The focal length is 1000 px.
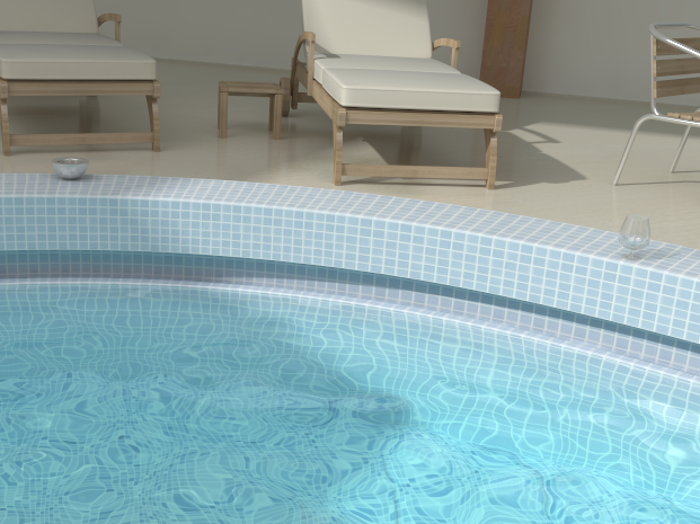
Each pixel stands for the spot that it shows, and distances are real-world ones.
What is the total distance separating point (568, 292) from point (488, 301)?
34cm

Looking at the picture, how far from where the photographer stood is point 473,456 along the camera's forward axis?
2.61 m

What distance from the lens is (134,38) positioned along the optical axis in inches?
323

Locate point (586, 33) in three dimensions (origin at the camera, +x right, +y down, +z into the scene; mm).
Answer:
(1731, -1672, 7441)

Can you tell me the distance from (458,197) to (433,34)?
3693 mm

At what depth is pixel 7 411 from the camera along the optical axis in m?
2.67

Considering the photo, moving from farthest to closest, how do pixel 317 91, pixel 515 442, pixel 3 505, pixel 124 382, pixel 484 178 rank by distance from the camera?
pixel 317 91
pixel 484 178
pixel 124 382
pixel 515 442
pixel 3 505

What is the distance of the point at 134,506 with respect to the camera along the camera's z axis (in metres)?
2.27

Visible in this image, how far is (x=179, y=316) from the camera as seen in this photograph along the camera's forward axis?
3.44m

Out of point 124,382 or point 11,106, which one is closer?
point 124,382

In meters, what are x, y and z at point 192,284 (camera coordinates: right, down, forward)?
(-0.59, 0.08, 3.74)

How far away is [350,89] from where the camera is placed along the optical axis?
424 cm

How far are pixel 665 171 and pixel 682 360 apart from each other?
2041 millimetres

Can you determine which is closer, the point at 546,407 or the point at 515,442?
the point at 515,442

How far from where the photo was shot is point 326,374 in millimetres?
3054

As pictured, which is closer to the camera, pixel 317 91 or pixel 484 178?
pixel 484 178

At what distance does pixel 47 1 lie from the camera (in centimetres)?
569

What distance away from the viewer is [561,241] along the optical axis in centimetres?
342

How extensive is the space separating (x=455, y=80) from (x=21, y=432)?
2.69 m

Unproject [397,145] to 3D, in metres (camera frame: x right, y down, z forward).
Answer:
(0.25, -0.61, 5.33)

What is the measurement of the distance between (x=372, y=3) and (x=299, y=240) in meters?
2.41

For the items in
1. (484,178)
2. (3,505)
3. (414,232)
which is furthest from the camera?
(484,178)

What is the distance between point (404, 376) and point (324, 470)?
0.66 m
